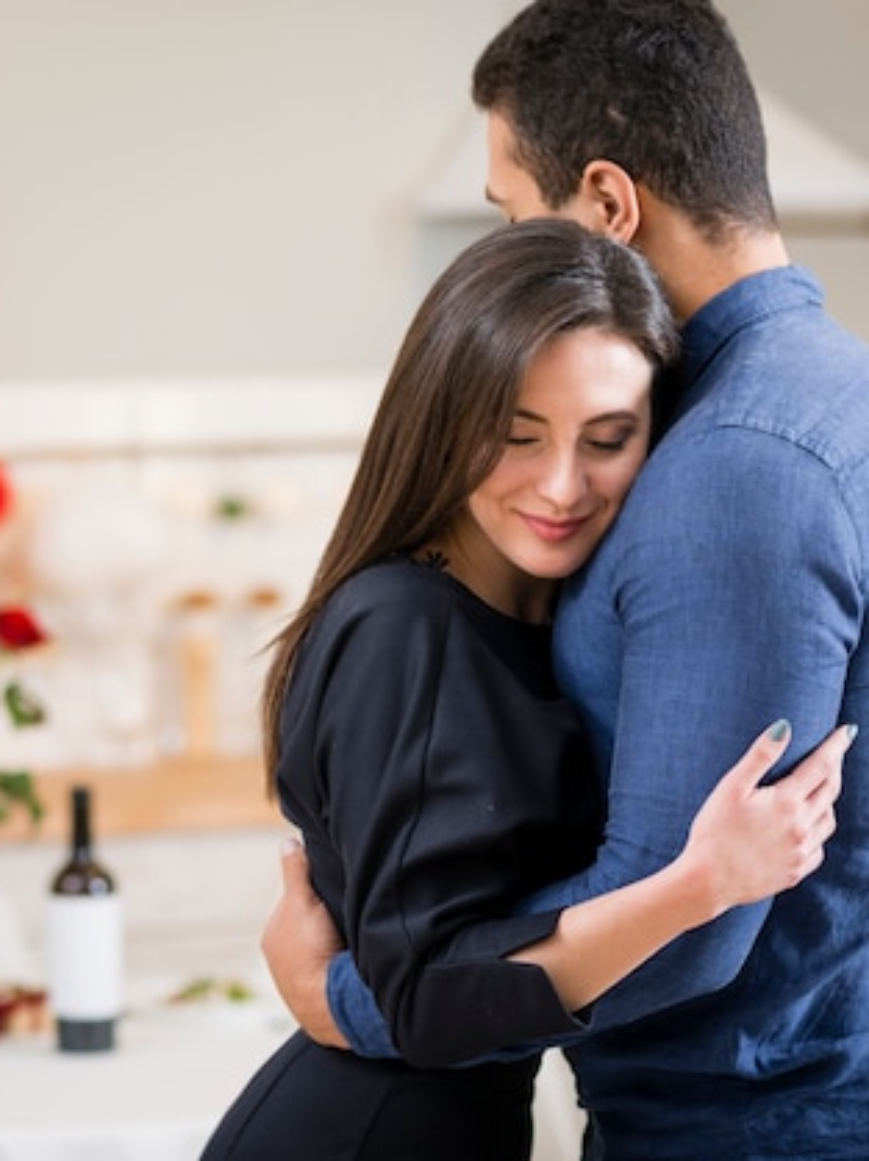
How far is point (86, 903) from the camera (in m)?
3.04
